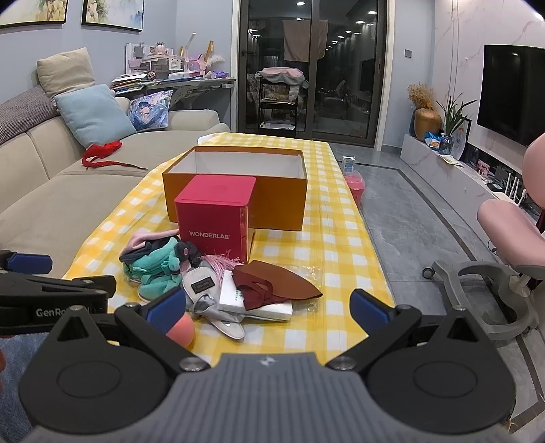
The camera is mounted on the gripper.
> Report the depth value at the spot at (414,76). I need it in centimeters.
214.8
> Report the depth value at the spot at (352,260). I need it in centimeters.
45.7
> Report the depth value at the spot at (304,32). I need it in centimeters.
219.1
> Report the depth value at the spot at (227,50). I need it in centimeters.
227.5
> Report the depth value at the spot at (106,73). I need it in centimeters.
134.4
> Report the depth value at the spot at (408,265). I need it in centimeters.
105.1
